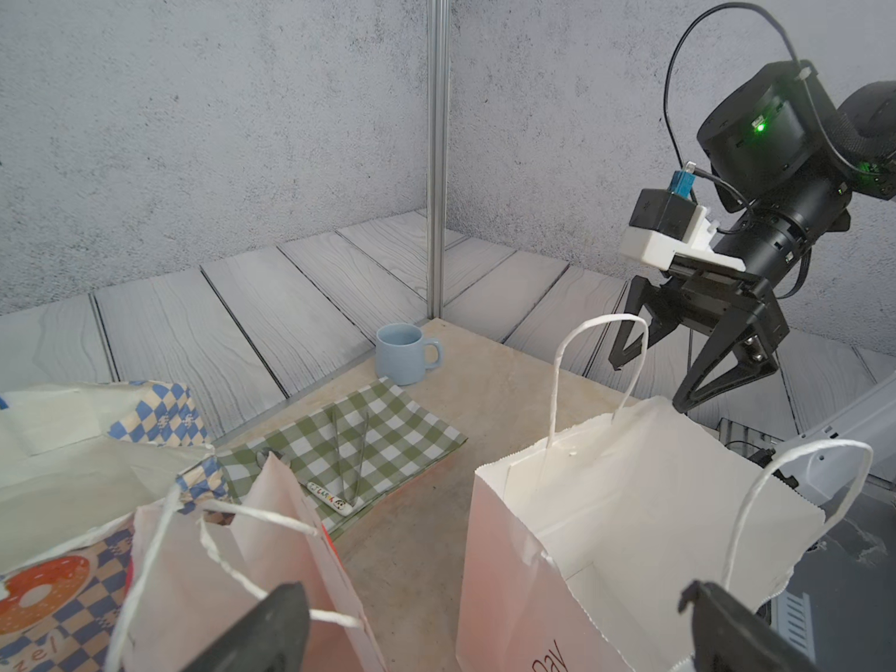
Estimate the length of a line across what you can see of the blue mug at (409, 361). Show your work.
Actual size ≈ 11.3 cm
Edge pixels: (409, 324), (409, 384)
Size in pixels = 384 − 324 = 60 px
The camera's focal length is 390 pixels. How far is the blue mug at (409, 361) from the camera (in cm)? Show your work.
Depth = focal length × actual size / size in pixels = 390 × 11.3 / 60 = 73.5 cm
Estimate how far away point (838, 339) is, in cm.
65.9
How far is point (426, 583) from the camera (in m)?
0.473
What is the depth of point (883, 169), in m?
0.275
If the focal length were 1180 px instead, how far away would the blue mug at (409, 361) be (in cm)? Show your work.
Depth = focal length × actual size / size in pixels = 1180 × 11.3 / 60 = 222.2 cm
